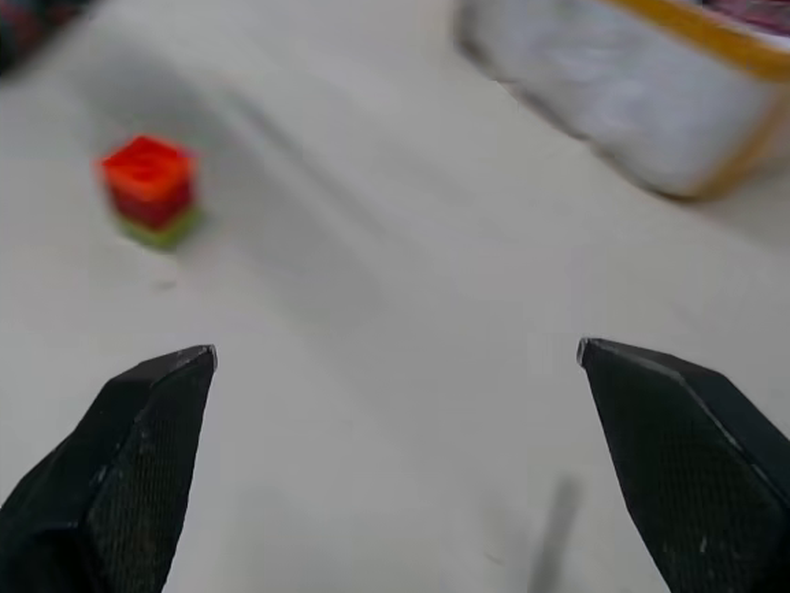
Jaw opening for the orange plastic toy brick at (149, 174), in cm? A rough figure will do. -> 4 cm
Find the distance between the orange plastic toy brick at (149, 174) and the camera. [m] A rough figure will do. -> 0.24 m
